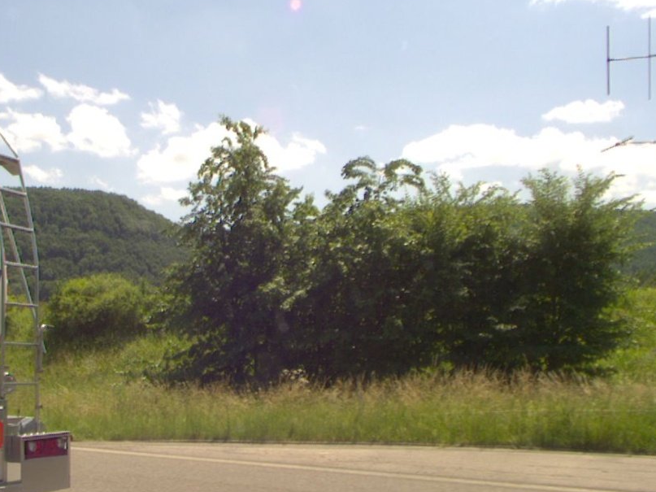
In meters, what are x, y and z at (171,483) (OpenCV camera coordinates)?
(-1.91, 2.79, 9.40)

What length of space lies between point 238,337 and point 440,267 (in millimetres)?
6253

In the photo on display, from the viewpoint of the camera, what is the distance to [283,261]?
941 inches

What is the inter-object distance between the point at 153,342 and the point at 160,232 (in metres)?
11.5

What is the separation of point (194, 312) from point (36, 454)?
1800 centimetres

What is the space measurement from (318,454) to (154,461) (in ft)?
9.84

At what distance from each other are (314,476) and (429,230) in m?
11.5

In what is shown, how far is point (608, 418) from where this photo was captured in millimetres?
15327

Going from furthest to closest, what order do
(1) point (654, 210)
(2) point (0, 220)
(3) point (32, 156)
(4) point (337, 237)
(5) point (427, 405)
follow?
(4) point (337, 237), (1) point (654, 210), (5) point (427, 405), (3) point (32, 156), (2) point (0, 220)

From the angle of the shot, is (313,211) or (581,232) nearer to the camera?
(581,232)

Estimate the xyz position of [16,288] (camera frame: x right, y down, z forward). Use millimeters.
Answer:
(-2431, 298, 6003)

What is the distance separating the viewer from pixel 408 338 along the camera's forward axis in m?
20.1

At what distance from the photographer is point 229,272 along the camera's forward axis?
24.5m

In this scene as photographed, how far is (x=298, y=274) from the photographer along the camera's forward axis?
1008 inches

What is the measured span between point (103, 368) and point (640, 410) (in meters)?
23.2

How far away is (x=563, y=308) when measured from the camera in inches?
881

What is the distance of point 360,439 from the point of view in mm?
15461

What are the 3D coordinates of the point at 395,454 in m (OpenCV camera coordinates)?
(1.16, 3.46, 13.78)

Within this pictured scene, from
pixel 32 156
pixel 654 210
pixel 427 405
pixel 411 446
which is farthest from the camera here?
pixel 654 210

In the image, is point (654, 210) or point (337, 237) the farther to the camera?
point (337, 237)

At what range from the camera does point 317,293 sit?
21754mm

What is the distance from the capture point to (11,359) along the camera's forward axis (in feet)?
19.8

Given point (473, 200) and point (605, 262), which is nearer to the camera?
point (605, 262)
